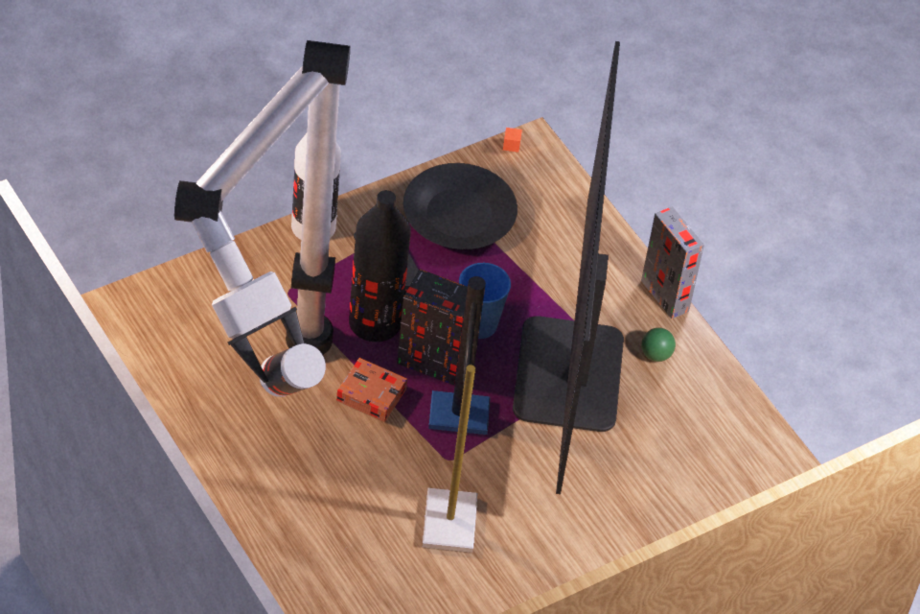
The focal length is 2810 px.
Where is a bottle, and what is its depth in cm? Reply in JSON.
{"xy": [379, 271], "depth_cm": 450.7}
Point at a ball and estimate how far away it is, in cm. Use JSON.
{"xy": [658, 344], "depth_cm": 462.8}
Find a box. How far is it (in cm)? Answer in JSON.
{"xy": [432, 326], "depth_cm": 451.3}
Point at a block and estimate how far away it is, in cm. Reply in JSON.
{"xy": [512, 139], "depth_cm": 492.4}
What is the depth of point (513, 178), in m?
4.904
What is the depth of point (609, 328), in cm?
469.3
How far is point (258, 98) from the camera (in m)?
5.915
